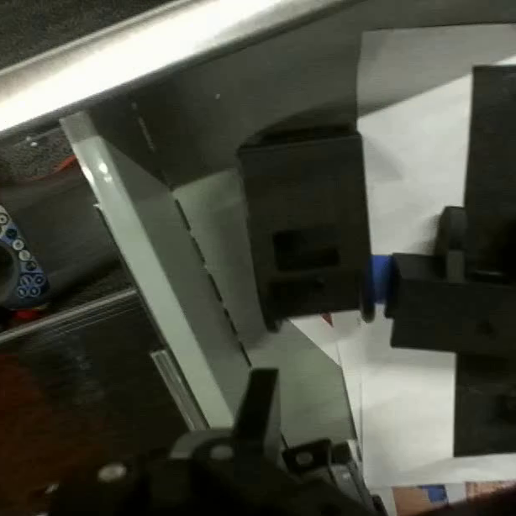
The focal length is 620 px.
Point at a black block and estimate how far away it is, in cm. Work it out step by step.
Position in the image: (303, 166)
Opposite edges: (298, 132), (317, 314)
Apparent size = sqrt((317 - 298)^2 + (314 - 132)^2) = 183 px
True size ≈ 6.9 cm
Depth = focal length * true size / apparent size = 620 * 6.9 / 183 = 23.4 cm
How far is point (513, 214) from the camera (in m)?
0.266
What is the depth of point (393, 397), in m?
0.300
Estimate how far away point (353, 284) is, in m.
0.235
